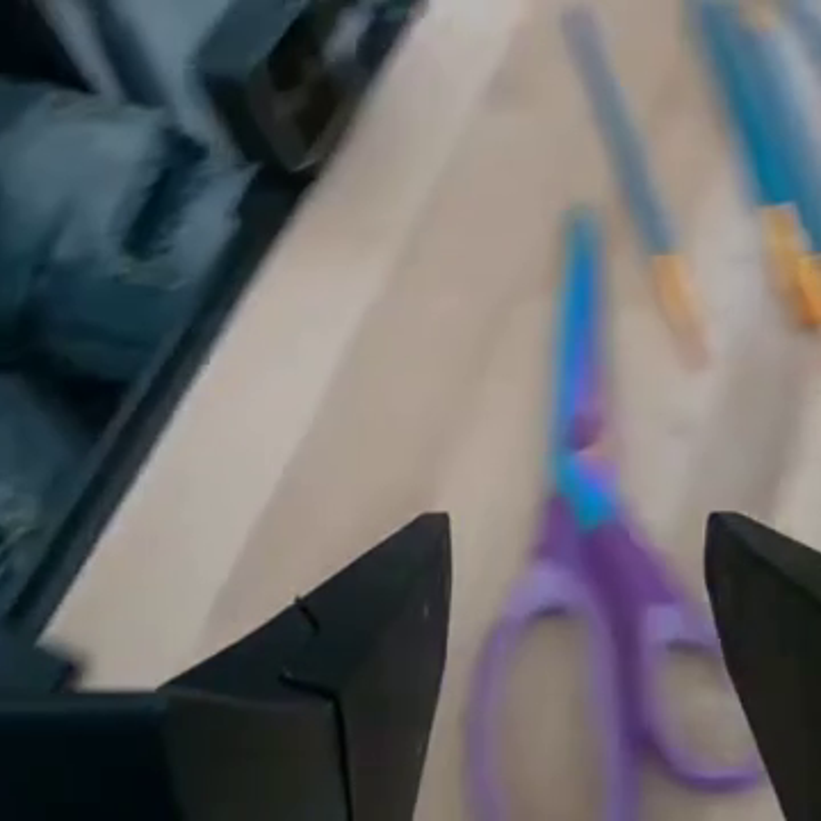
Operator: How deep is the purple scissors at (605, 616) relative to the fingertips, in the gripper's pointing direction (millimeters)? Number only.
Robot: 62
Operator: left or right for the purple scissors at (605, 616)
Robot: right
